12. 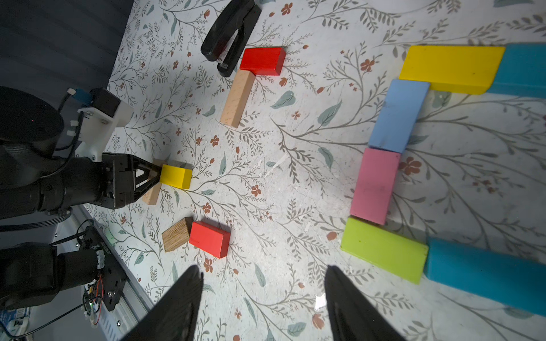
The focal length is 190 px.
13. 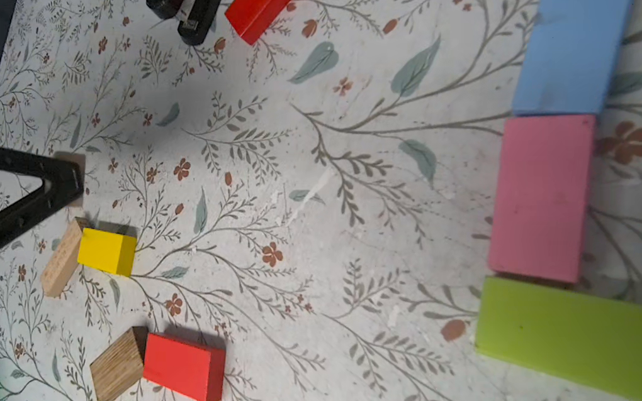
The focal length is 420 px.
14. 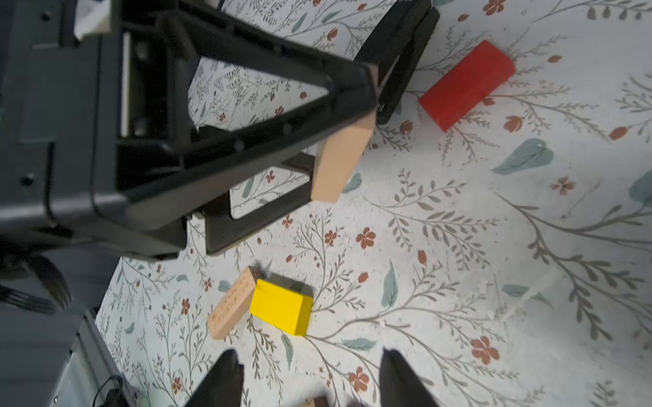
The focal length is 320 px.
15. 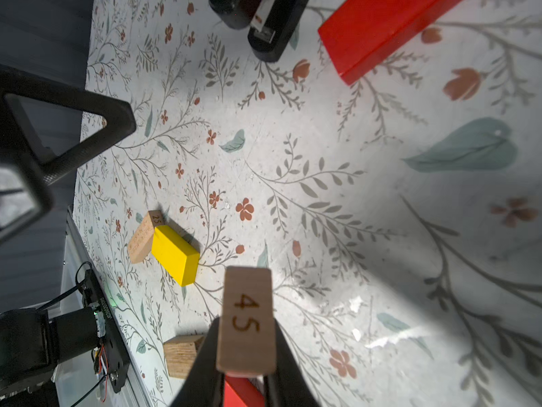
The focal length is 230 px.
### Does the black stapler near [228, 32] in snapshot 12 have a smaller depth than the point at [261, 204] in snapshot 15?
No

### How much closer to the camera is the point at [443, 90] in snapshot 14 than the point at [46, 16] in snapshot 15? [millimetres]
112

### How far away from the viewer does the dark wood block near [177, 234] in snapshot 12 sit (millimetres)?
287

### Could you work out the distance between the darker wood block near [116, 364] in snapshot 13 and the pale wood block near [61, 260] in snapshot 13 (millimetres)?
122

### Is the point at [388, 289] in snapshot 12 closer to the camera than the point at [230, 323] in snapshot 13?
Yes

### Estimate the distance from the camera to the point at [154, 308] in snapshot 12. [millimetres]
68

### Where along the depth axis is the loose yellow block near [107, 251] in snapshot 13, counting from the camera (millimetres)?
314

